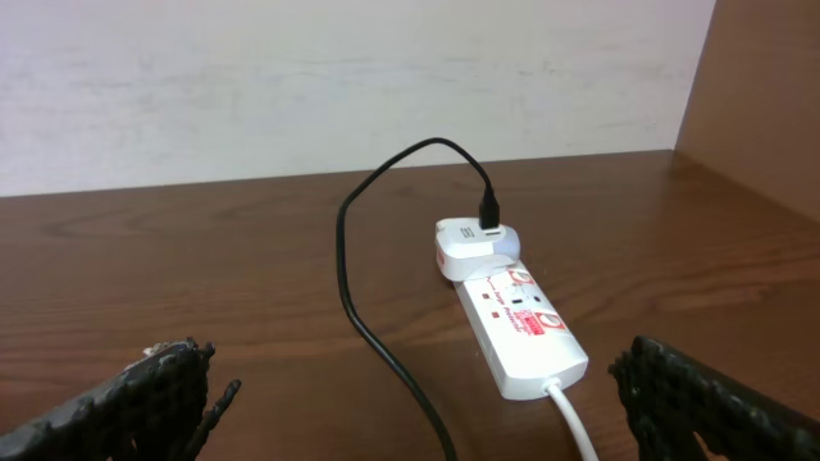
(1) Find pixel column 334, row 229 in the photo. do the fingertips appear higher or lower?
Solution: The fingertips are lower in the photo.
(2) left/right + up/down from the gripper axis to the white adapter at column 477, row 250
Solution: To center the white adapter at column 477, row 250 on the tool axis, the gripper moves 5.7 cm right and 8.8 cm down.
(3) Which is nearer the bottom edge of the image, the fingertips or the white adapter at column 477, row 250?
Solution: The fingertips are nearer the bottom of the image than the white adapter at column 477, row 250.
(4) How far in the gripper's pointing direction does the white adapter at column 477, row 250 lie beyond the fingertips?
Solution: In the pointing direction, the distance still to close between the jaws and the white adapter at column 477, row 250 is 23.4 cm.
